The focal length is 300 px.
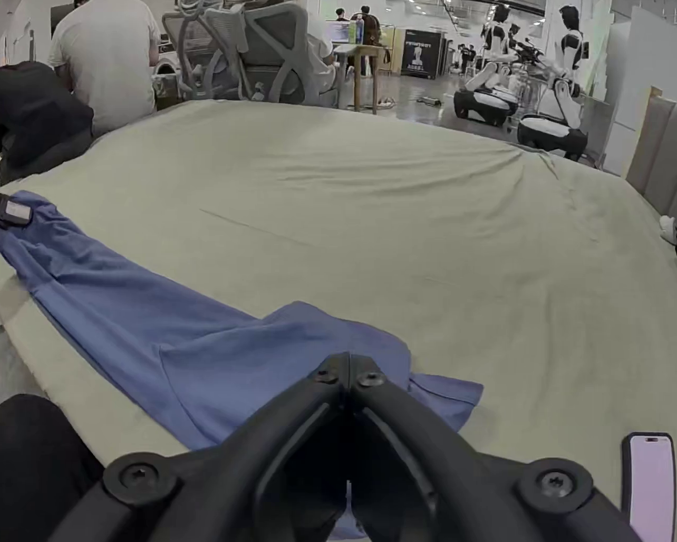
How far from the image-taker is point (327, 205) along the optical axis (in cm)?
47.7

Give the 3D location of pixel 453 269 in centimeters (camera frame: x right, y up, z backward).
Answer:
(14.9, -0.1, -37.1)

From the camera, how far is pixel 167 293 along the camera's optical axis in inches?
11.01

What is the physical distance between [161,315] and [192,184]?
34.6 cm

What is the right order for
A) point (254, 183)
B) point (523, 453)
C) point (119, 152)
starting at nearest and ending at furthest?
point (523, 453) → point (254, 183) → point (119, 152)

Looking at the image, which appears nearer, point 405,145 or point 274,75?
point 405,145

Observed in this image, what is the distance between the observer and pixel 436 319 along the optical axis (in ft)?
1.020

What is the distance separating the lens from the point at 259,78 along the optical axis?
1.050 m

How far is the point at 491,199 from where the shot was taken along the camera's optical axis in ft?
1.693

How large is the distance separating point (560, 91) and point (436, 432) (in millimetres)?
2922

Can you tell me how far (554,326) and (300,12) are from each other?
113.6cm

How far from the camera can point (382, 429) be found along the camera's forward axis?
0.072 m

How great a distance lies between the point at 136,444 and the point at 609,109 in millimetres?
3485

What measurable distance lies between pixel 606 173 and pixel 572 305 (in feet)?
2.594

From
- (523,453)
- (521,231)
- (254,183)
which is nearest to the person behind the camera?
(523,453)

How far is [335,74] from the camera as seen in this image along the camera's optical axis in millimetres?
1180

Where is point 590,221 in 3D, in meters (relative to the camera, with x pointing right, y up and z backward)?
(0.521, 0.081, -0.472)

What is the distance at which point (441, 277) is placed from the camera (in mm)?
359

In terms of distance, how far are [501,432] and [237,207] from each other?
0.462 metres

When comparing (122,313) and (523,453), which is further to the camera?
(122,313)

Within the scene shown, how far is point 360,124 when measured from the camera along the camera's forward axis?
840mm

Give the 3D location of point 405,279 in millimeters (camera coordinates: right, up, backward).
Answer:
(80, -11, -355)

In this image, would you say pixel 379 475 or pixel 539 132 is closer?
pixel 379 475
